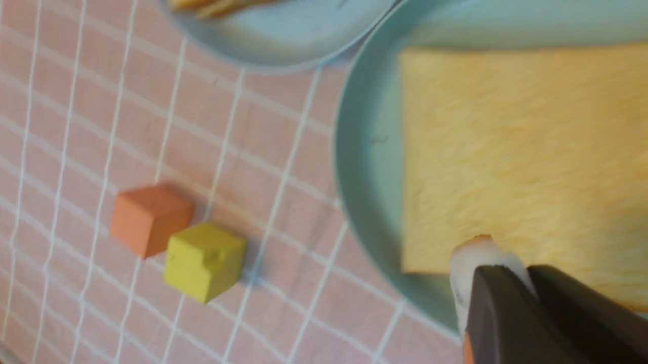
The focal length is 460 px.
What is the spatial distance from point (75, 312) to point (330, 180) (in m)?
0.296

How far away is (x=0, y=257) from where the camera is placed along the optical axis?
0.457 metres

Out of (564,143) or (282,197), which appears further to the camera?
(282,197)

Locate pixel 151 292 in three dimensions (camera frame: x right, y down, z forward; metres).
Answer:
(-0.144, 0.081, 0.365)

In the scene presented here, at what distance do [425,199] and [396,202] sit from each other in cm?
3.0

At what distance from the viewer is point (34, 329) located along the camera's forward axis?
455 millimetres

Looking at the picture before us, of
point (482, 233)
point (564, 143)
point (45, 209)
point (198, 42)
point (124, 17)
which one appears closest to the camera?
point (564, 143)

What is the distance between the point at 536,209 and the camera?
8.10 inches

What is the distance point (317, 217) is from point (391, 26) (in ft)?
0.392

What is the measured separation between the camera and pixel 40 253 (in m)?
0.425

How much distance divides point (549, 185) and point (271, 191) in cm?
16.4

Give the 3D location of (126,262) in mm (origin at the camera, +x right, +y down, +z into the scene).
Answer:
(-167, 59, 372)

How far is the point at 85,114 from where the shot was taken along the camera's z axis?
1.184ft

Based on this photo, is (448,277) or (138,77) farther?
(138,77)

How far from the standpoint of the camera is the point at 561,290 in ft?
0.308

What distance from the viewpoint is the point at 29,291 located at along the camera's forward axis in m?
0.446

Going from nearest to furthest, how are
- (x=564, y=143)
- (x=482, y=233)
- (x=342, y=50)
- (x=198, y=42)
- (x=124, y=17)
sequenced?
(x=564, y=143)
(x=482, y=233)
(x=342, y=50)
(x=198, y=42)
(x=124, y=17)

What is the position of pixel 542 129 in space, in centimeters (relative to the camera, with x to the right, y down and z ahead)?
(9.0, -2.6, 20.0)

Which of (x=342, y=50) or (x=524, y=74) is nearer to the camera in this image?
(x=524, y=74)

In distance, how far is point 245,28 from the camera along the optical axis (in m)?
0.279

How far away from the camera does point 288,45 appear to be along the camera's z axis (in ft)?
0.869

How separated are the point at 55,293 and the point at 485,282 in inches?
17.41

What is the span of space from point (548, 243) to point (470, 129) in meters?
0.062
